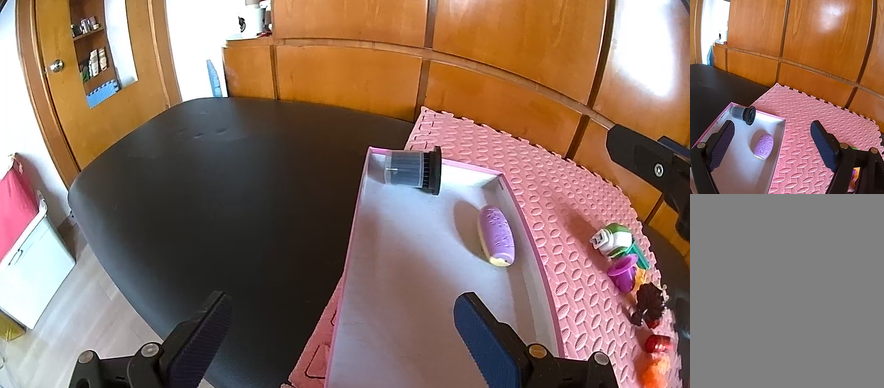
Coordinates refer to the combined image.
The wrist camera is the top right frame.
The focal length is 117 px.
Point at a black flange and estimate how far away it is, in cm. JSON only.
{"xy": [744, 114], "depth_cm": 31.4}
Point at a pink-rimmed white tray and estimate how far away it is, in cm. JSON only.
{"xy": [740, 169], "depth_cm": 20.9}
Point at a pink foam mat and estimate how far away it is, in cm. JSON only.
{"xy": [798, 133], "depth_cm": 33.4}
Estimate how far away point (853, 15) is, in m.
0.31
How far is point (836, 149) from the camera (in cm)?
6.7
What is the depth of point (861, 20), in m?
0.30
